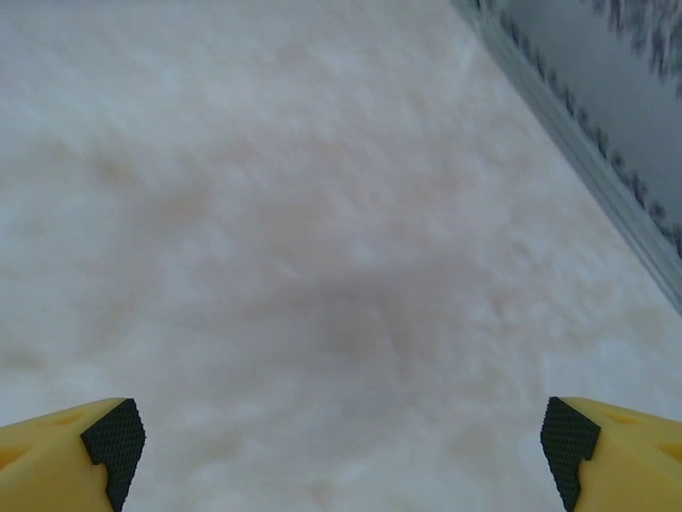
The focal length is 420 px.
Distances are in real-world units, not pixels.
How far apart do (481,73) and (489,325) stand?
0.251 m

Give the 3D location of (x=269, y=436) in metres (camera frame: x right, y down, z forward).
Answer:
(-0.036, 0.089, 0.211)

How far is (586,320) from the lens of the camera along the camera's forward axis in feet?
0.861

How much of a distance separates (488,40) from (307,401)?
0.400 metres

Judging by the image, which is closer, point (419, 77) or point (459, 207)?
point (459, 207)

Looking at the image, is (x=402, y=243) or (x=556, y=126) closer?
(x=402, y=243)

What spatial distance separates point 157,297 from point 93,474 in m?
0.178

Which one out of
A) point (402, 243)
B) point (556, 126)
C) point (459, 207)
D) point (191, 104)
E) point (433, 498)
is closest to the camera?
point (433, 498)

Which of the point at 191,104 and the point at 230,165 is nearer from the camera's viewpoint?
the point at 230,165

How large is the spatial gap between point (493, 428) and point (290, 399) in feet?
0.361

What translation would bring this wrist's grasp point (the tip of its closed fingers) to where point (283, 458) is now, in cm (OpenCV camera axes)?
(-2.9, 6.3, 11.3)

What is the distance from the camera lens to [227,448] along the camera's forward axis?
0.678 ft

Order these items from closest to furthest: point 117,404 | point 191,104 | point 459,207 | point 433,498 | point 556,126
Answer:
point 117,404
point 433,498
point 459,207
point 191,104
point 556,126

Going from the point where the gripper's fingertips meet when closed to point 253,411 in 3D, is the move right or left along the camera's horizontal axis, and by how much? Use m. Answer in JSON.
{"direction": "left", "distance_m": 0.046}

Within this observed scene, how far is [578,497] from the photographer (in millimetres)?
82

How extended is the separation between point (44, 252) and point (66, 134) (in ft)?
0.324

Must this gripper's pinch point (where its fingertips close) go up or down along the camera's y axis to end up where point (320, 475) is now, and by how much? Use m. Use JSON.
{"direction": "down", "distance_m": 0.070}

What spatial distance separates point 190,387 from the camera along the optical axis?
8.64 inches

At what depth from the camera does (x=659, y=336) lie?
0.859ft

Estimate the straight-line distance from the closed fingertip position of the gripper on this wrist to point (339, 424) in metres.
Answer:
0.134

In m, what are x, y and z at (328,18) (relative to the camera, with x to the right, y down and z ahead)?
(-0.012, -0.234, 0.403)

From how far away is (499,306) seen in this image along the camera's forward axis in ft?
0.858

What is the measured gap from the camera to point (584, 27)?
0.387m

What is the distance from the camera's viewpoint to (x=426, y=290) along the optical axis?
26.2cm

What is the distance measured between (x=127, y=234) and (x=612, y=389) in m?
0.307

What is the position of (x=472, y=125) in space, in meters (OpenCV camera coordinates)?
(0.109, -0.112, 0.345)

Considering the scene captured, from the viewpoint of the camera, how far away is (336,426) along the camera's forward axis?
0.711 feet
